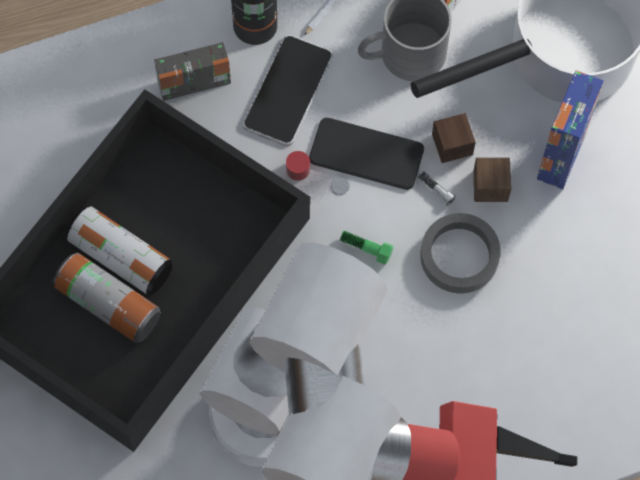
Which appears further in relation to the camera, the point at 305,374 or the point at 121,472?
the point at 121,472

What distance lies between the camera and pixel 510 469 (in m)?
2.411

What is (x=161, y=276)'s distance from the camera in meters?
2.458

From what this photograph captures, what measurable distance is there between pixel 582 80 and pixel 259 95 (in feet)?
1.433

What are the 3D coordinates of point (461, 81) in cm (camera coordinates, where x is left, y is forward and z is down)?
(-18.8, 260.0, -21.1)

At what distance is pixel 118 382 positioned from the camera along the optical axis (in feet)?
8.019

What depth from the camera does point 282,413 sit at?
2.221 metres

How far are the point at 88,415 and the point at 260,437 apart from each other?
214mm

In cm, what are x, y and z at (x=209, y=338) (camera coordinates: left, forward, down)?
(13.7, 242.1, 12.2)

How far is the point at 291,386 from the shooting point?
6.383ft

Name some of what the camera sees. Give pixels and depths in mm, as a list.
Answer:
- cylinder (297,165): 2526 mm

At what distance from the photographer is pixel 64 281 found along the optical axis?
244.3 cm

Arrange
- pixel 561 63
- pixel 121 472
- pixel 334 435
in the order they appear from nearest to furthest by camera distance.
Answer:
pixel 334 435, pixel 121 472, pixel 561 63

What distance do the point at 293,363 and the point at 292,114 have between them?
69.1cm

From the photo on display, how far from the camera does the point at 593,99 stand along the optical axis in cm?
240.9

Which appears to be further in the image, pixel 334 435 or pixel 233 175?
pixel 233 175

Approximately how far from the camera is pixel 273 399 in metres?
2.205

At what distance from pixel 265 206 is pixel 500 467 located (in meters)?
0.453
